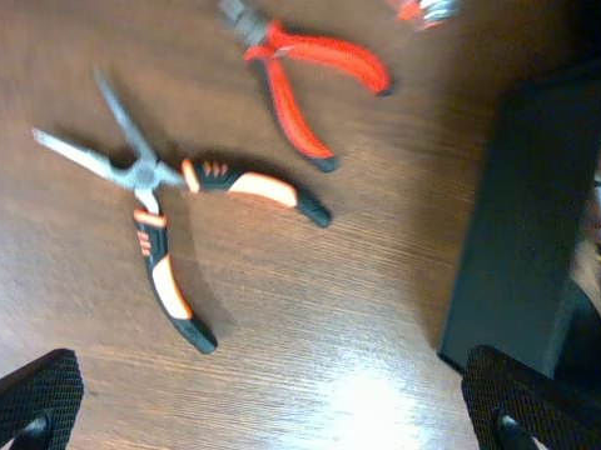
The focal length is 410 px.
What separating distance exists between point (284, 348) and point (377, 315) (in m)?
0.065

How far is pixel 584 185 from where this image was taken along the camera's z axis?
20.5 cm

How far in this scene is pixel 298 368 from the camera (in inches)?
10.42

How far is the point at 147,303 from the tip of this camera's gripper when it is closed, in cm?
16.4

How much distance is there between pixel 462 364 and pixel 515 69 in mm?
192

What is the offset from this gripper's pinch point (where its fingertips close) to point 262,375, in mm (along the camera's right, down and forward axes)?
(-18, 63, 164)

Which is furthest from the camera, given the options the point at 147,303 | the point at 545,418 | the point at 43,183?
the point at 147,303

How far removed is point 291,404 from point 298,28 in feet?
0.769

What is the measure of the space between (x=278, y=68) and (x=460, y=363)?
21.0 cm

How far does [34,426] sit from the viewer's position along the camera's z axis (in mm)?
77

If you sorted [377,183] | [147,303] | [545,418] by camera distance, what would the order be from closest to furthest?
1. [545,418]
2. [147,303]
3. [377,183]

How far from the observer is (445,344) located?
0.923 feet

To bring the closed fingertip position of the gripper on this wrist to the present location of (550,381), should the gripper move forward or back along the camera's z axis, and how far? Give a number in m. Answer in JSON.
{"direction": "back", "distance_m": 0.019}

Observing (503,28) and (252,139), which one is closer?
(252,139)

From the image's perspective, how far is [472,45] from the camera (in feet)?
0.856

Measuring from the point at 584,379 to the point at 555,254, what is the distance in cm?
14.6

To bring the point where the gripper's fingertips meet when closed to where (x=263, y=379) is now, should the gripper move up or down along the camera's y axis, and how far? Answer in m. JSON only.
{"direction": "down", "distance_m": 0.065}

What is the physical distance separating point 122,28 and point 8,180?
4.04 inches

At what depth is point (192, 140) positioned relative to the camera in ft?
0.748

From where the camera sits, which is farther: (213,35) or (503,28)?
(503,28)

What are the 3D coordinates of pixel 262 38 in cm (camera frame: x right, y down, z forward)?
(-2.1, -10.2, 21.9)

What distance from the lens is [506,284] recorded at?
236 millimetres

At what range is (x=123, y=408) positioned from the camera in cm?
24.0

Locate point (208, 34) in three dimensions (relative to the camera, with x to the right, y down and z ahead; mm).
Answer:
(-51, -106, 222)

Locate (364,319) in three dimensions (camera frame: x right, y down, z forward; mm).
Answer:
(42, 62, 271)

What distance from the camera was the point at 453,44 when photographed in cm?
25.8

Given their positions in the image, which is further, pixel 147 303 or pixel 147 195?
pixel 147 303
